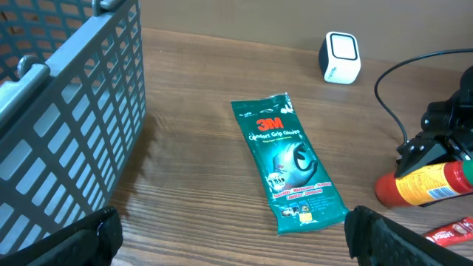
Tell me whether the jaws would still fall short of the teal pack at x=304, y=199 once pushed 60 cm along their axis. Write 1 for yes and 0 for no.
0
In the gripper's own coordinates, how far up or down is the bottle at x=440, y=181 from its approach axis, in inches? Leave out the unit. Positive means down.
5.5
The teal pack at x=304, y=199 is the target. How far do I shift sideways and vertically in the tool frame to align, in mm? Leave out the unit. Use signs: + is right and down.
112, 201
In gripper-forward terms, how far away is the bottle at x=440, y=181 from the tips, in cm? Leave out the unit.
20.7
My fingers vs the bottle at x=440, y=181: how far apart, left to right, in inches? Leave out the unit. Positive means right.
11.6
